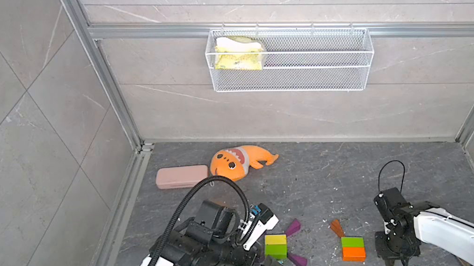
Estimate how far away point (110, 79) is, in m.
1.039
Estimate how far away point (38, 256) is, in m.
0.775
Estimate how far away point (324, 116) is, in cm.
119.0
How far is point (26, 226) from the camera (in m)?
0.743
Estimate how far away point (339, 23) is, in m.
0.927
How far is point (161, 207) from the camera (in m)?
1.050
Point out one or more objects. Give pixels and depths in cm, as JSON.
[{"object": "purple wedge block", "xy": [301, 262], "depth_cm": 92.3}, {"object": "orange brown wedge block", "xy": [335, 226], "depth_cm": 99.1}, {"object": "yellow white cloth", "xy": [231, 53], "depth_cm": 88.4}]
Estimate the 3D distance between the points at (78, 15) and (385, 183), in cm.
100.1
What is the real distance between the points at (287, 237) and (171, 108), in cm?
59.4
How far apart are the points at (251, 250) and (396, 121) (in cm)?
77.6
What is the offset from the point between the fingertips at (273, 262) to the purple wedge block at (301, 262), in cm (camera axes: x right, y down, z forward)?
7.0, 4.8, 16.8
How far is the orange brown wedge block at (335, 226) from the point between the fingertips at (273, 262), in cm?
29.6
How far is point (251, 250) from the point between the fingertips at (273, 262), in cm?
11.0
